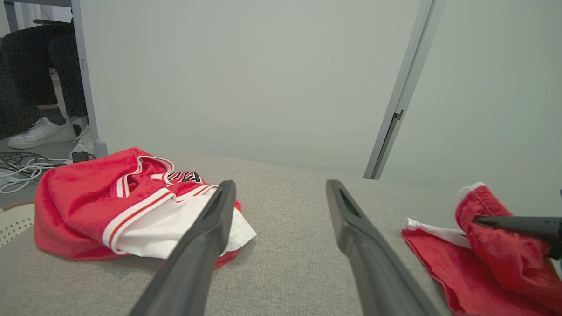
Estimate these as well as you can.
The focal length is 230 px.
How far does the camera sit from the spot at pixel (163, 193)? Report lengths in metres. 0.242
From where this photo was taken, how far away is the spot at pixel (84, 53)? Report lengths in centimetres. 69.3
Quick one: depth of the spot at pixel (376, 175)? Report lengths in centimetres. 83.4
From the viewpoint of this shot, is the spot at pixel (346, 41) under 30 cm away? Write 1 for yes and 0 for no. 0
